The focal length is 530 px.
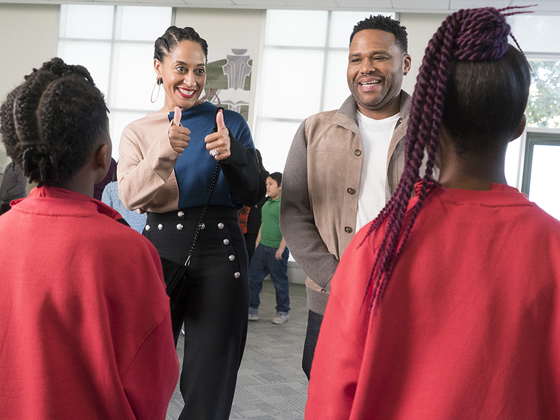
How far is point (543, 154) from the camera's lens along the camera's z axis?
23.0 feet

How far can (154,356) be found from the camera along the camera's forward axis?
3.36 ft

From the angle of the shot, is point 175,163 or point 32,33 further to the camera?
point 32,33

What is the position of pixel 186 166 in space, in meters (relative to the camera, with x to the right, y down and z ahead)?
(-0.30, -0.14, 1.73)

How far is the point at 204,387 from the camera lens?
1.65m

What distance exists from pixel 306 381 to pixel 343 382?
2860 mm

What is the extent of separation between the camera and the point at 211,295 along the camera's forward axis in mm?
1675

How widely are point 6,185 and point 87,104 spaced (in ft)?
21.3

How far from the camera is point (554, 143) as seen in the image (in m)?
6.95

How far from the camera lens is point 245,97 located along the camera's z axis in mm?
7635

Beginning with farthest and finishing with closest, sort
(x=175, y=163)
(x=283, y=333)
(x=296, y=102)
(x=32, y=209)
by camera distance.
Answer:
(x=296, y=102), (x=283, y=333), (x=175, y=163), (x=32, y=209)

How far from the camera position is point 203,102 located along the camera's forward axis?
1868 millimetres

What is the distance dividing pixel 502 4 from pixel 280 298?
4432 mm

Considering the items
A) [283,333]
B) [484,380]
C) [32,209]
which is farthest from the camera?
[283,333]

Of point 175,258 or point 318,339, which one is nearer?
point 318,339

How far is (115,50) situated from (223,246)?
729cm

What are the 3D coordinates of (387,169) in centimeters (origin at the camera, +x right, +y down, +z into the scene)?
(32, -12, 158)

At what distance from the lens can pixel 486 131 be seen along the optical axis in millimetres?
847

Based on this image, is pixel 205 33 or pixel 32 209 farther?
pixel 205 33

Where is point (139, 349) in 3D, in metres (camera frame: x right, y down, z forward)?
(-0.26, 0.26, 1.00)

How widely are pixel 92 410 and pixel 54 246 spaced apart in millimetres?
309

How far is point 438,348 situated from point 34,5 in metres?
9.19

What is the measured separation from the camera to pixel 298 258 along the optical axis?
1619mm
